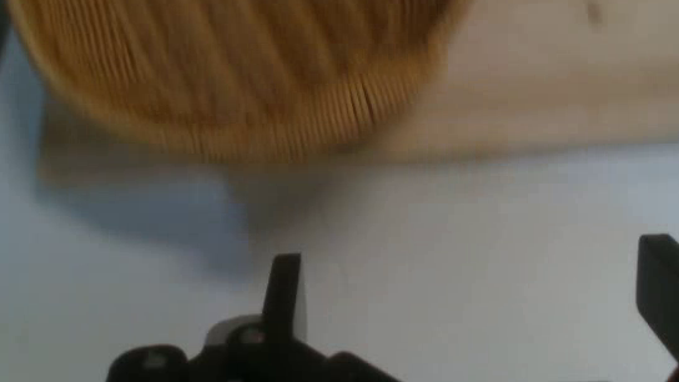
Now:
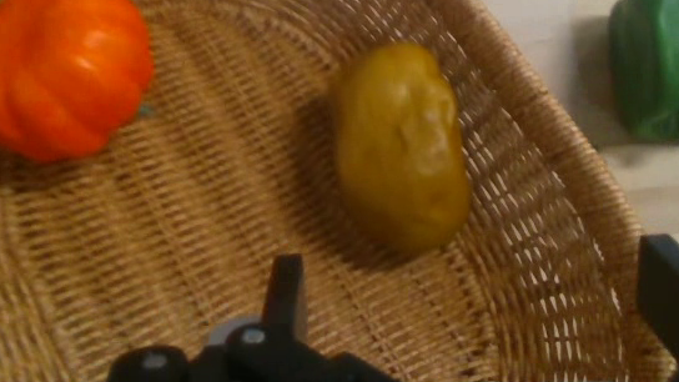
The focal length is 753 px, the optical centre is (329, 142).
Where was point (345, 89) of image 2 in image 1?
out of view
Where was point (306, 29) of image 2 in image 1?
out of view
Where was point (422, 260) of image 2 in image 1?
out of view
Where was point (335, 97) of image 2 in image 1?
out of view
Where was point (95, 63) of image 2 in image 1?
out of view
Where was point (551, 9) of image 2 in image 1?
out of view
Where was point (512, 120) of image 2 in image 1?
out of view
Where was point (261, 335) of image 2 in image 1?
on the gripper
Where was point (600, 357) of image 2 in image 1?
out of view
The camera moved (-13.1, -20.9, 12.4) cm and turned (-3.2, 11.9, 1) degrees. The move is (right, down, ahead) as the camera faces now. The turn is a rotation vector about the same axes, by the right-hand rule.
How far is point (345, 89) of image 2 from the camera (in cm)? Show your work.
In image 1: out of view, so can't triangulate
Depth by eye ≈ 32.9 cm
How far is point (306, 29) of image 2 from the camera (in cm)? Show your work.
In image 1: out of view, so can't triangulate
Depth by eye ≈ 39.2 cm
